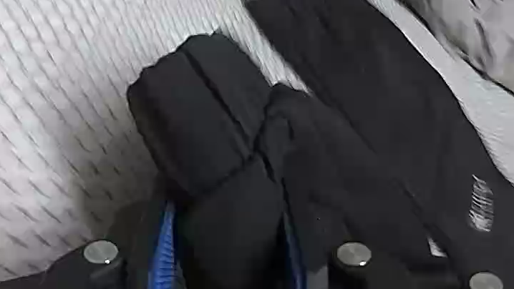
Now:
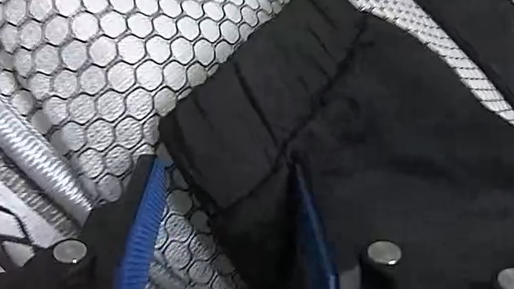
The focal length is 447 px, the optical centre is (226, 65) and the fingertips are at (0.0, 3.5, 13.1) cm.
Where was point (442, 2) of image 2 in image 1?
[353, 102]
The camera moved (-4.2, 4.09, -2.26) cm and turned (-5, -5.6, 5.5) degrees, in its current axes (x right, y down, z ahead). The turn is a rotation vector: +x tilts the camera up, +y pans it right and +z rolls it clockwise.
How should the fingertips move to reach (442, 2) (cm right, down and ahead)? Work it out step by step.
Same point in image 1: (353, 102)
Lens distortion: too large to triangulate
Estimated depth ≈ 30.9 cm
Right of the camera ≈ 16.4 cm
Down from the camera ≈ -4.8 cm
Offset = (right, down, depth) − fingertips = (16.4, -4.8, 30.9) − (0.0, 3.5, 13.1) = (16.4, -8.3, 17.8) cm
Between the fingers? no
